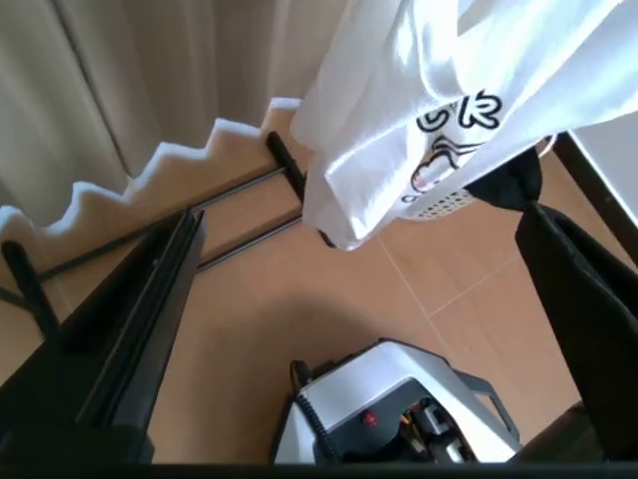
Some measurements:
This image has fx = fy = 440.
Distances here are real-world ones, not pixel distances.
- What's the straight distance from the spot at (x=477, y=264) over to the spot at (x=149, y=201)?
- 1.01 meters
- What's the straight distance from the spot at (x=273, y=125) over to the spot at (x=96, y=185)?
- 0.55 meters
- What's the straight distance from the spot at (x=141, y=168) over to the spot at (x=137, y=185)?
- 0.05 meters
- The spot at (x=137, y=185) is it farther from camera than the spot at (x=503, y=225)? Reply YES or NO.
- NO
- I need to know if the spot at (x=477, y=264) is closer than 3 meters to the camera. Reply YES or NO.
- YES
